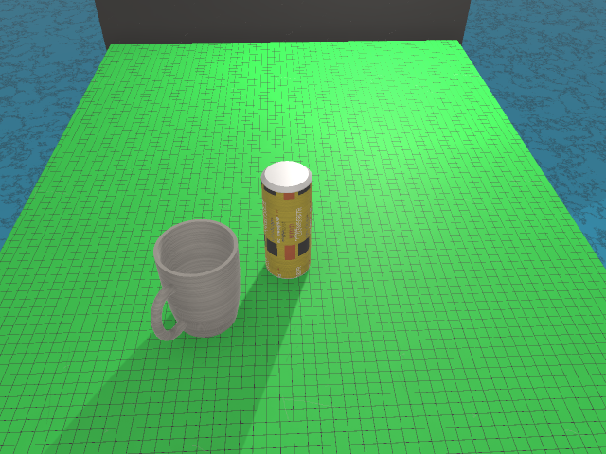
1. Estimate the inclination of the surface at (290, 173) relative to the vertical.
~90°
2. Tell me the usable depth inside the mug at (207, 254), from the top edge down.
~9.8 centimetres
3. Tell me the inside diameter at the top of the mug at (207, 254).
~7.3 centimetres
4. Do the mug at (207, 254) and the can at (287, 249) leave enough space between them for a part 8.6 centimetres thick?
no
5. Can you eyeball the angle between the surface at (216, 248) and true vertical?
~2°
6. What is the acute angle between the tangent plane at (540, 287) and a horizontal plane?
~0°
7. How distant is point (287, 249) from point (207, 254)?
~8.6 centimetres
